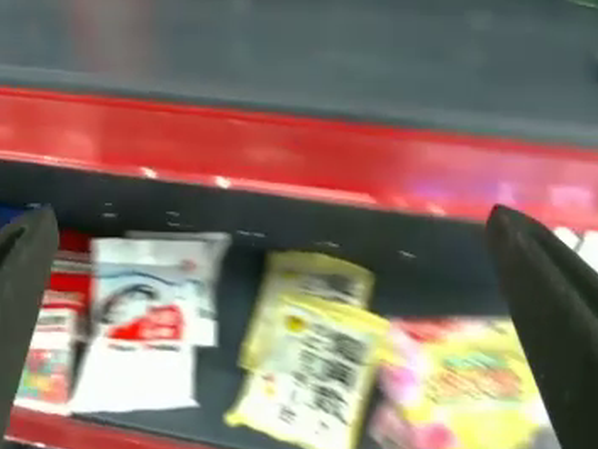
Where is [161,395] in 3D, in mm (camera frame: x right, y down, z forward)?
(-152, 191, 600)

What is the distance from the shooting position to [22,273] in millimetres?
97

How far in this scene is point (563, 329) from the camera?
0.325ft

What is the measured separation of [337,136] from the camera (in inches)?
11.06

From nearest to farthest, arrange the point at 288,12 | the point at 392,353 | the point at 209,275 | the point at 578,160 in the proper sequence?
the point at 578,160, the point at 288,12, the point at 392,353, the point at 209,275

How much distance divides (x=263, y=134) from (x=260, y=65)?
0.059 meters

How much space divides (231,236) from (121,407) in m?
0.278

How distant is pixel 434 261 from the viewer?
0.767 meters

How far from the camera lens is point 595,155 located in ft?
0.919

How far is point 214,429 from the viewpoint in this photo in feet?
1.950

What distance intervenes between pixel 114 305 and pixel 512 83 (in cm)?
49.6

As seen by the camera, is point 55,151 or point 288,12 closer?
point 55,151

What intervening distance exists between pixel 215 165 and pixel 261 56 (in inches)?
3.14

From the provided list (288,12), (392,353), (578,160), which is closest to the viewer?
(578,160)

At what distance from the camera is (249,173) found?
11.45 inches

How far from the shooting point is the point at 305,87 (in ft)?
0.992

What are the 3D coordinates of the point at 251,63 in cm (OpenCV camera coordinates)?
(-2.7, -9.2, 32.2)

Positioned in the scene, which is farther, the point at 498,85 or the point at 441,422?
the point at 441,422

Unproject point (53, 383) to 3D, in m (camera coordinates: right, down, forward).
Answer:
(-0.275, 0.180, 0.591)

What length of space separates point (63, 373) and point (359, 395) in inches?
13.11

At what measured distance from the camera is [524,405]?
53.3 cm

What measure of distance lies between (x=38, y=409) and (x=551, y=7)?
0.602 m

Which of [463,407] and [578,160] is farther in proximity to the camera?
[463,407]
